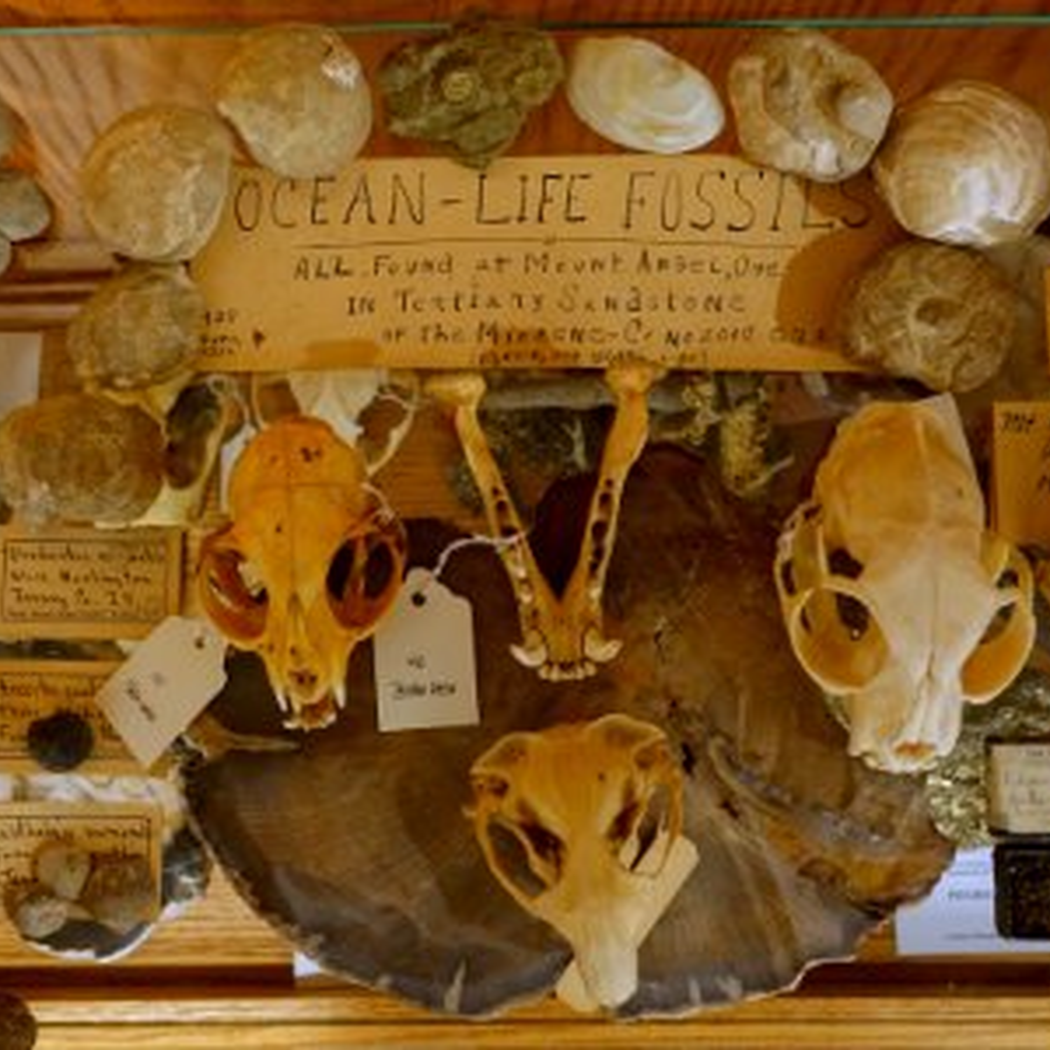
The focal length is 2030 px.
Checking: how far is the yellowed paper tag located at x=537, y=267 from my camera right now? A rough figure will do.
Roughly 68cm

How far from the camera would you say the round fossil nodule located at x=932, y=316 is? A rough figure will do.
Roughly 66cm

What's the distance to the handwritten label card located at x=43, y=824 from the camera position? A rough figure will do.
Roughly 70cm

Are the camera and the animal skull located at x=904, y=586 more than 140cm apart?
No

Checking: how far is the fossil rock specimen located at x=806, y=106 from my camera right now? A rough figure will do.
Roughly 66cm

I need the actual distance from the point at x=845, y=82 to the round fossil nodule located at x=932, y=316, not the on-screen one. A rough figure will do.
Roughly 8cm

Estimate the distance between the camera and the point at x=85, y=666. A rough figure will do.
Roughly 70cm

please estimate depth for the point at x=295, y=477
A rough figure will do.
Roughly 64cm

